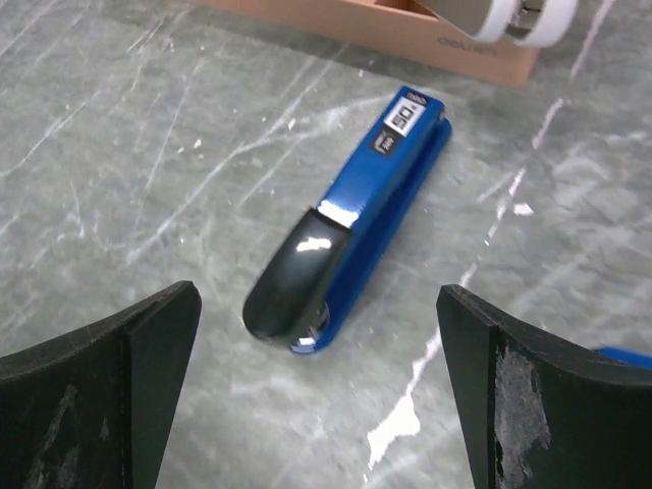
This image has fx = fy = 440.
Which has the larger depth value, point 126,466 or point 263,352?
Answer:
Point 263,352.
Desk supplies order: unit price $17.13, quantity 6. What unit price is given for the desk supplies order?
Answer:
The unit price is $17.13.
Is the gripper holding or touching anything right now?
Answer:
No, its fingers are open and nothing is held between them.
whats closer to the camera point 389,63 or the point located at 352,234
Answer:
The point located at 352,234.
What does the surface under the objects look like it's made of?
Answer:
Grey marble, or something patterned like it
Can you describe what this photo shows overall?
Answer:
A blue and black stapler lies on a grey, marble-patterned surface, between two dark gripper fingers at the bottom of the view. Behind it is part of a light brown or peach-coloured box or tray, with a white and grey object at the top edge. A bit of something blue also shows at the right edge.
